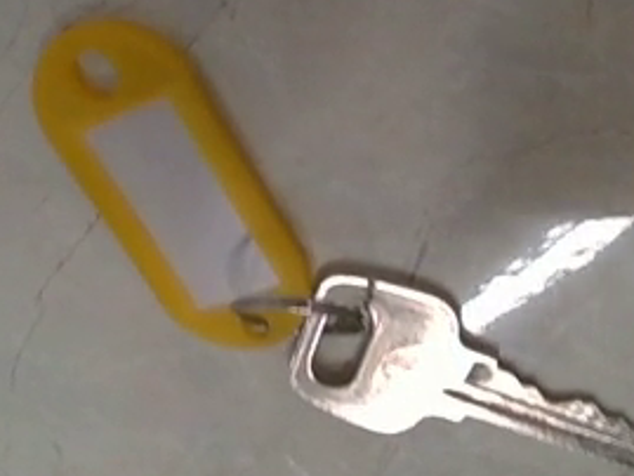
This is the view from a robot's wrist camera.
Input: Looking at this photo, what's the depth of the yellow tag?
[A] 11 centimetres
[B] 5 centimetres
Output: A
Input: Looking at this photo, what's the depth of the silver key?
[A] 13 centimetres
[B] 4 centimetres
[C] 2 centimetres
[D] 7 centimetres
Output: A
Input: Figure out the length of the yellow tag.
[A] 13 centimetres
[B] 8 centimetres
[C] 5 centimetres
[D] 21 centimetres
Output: C
